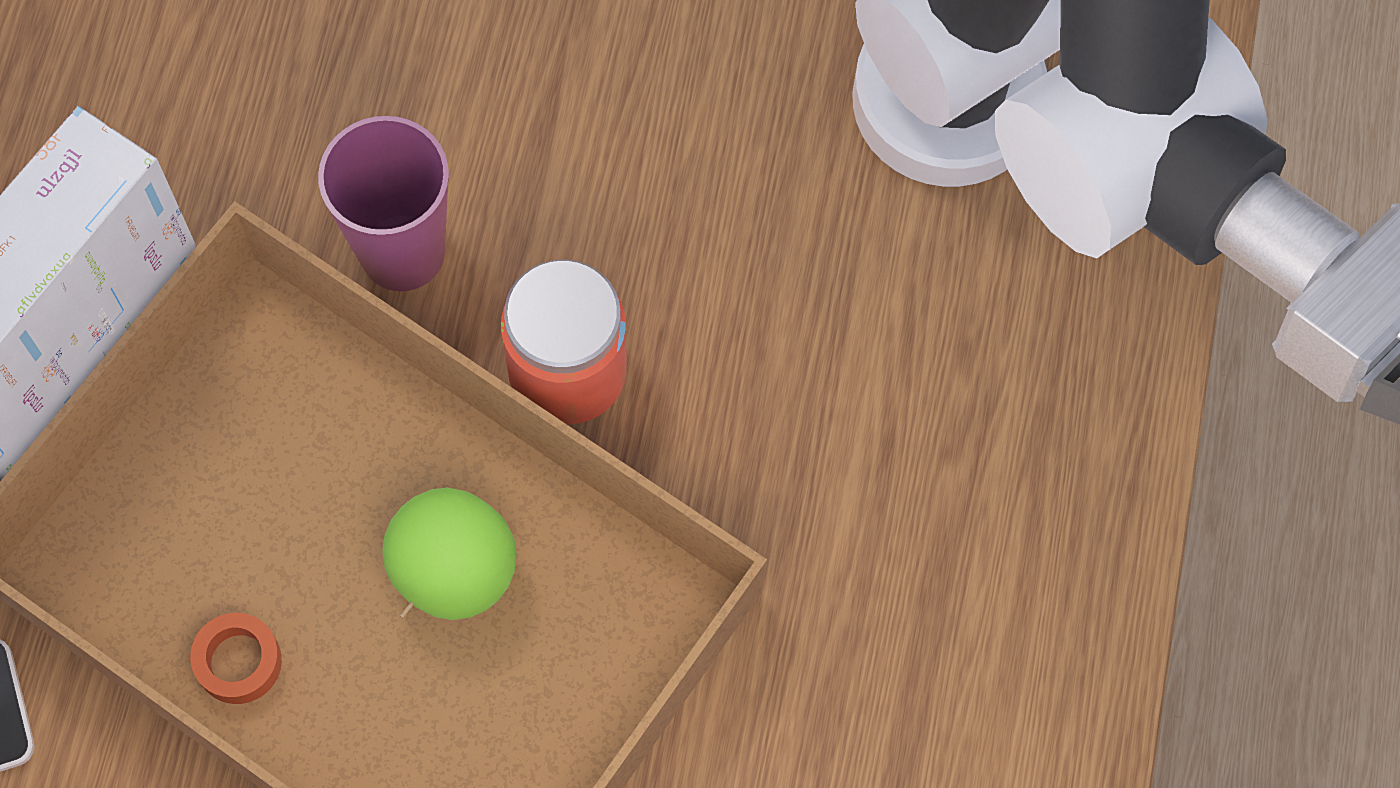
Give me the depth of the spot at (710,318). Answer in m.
Approximately 1.49 metres

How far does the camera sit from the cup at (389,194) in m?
Approximately 1.48 metres

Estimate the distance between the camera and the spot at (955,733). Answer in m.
Approximately 1.41 metres

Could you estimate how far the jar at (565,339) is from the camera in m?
Approximately 1.37 metres

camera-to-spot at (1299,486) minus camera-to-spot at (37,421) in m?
Approximately 0.81 metres

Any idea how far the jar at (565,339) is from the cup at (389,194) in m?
Approximately 0.18 metres

